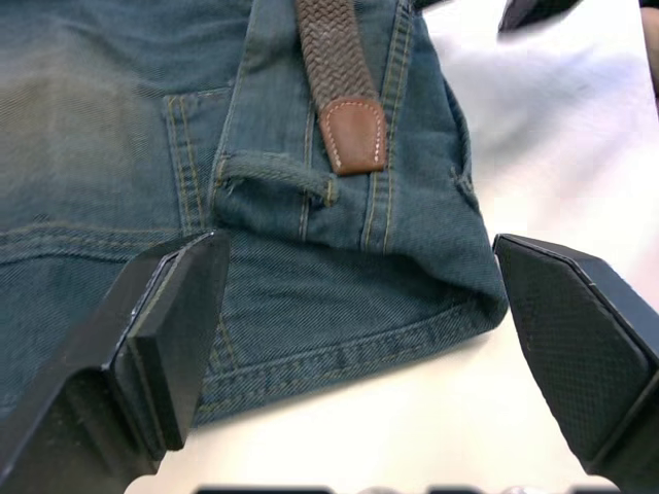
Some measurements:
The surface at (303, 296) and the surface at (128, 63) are 16.4 centimeters apart.
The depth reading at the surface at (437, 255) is 16.7 centimeters.
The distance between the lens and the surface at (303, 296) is 17.2 centimeters.
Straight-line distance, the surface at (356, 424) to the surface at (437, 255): 7.6 centimeters.
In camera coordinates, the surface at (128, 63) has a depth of 21.9 centimeters.
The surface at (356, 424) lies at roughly 16.2 centimeters from the camera.
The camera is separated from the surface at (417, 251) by 16.7 centimeters.
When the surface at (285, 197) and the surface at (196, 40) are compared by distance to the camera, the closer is the surface at (285, 197).
